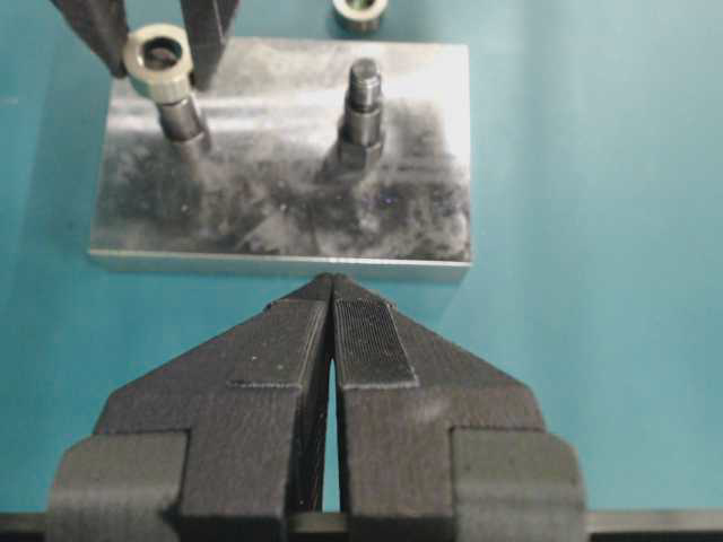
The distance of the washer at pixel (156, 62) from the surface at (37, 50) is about 12.2 cm.
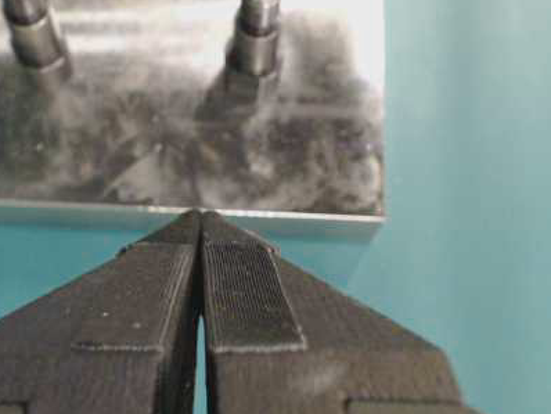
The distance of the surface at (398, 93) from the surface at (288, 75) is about 4.6 cm.
